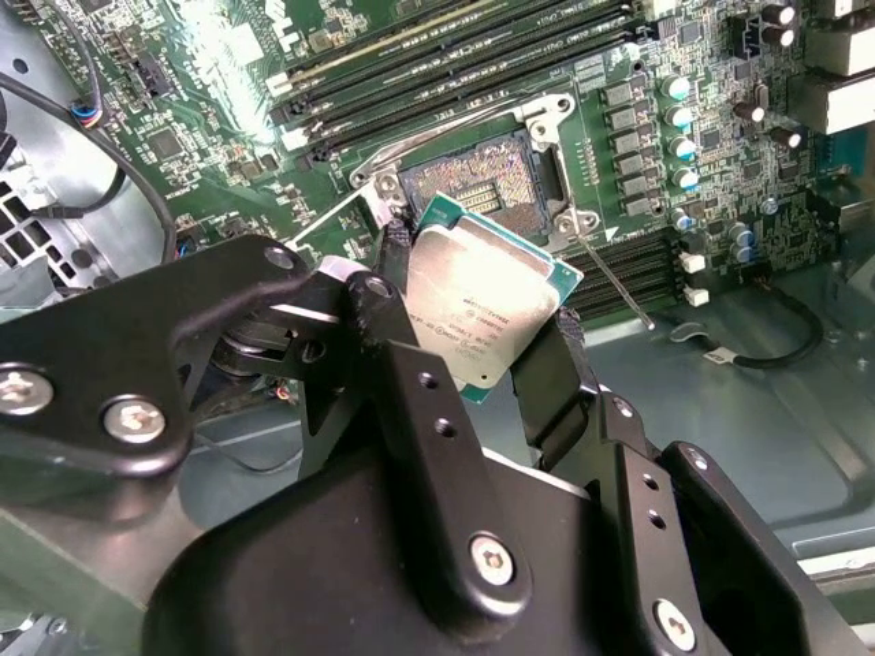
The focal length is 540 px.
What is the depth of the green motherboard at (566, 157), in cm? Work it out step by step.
Real size ~ 31.7 cm
Edge pixels: (130, 157), (852, 157)
Size in pixels = 852 - 130 = 722 px
Depth = focal length * real size / size in pixels = 540 * 31.7 / 722 = 23.7 cm
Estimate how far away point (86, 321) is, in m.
0.070
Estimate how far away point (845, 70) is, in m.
0.197
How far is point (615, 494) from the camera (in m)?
0.090
